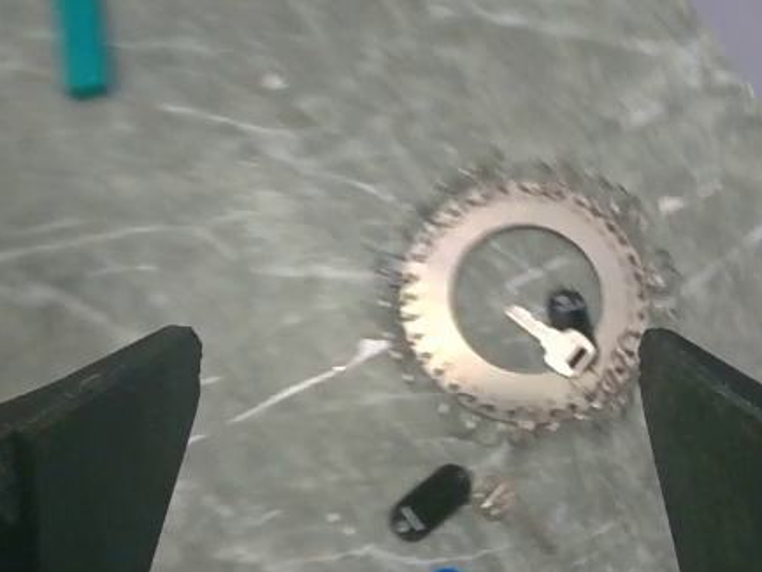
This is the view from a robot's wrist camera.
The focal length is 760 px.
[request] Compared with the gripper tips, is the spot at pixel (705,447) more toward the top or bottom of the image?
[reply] bottom
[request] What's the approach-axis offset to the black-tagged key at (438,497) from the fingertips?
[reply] 7.5 centimeters
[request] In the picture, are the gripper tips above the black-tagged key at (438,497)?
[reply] yes
